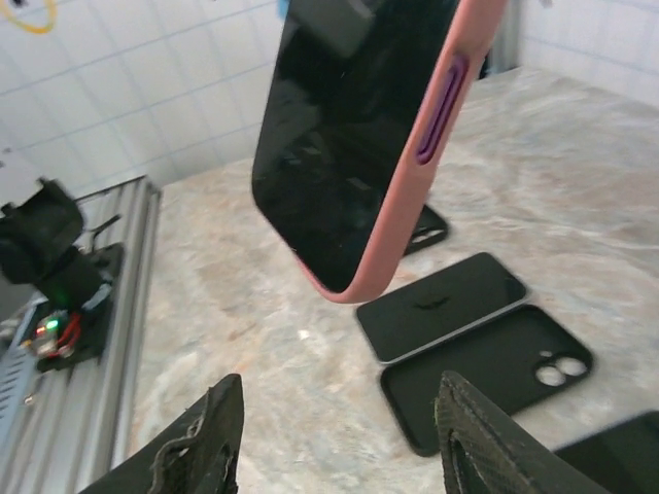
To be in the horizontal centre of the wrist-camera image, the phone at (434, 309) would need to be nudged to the left.
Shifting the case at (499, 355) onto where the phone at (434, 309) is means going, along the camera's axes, 4 cm to the left, 3 cm up and 4 cm forward.
